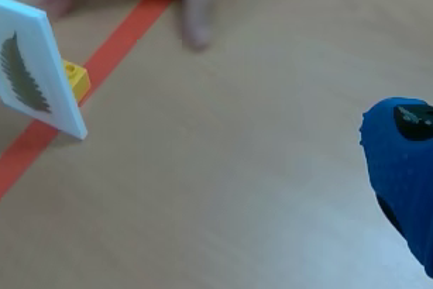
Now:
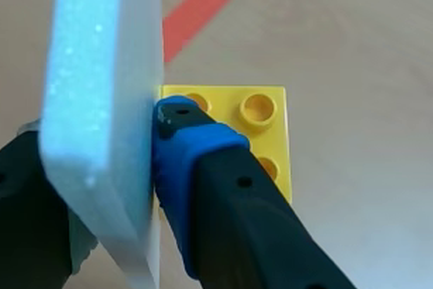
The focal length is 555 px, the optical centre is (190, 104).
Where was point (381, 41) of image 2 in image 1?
out of view
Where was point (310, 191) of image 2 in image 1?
[269, 80]
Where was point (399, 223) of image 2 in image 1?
[330, 95]
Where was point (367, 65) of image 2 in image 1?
out of view
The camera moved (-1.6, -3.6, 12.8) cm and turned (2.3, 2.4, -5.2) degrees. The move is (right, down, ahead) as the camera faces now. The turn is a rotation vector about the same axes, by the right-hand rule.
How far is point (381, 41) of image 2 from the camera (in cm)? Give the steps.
Match in image 1: out of view, so can't triangulate
Depth by eye ≈ 30.4 cm
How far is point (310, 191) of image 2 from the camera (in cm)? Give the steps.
Match in image 1: (269, 80)
Lens distortion: small
Without the rotation = (269, 80) rotated by (-2.3, -2.4, 5.2) degrees = (246, 108)
Shift in y = 108 − 191 = -83 px
Pixels from centre = 108 − 104 = 4 px
Depth = (focal length × move down − pixels from centre × move ahead) ÷ shift = (555 × (-3.6) − 4 × 12.8) ÷ (-83) = (-1998 − 51.2) ÷ (-83) = -2049.2 ÷ (-83) = 24.7 cm
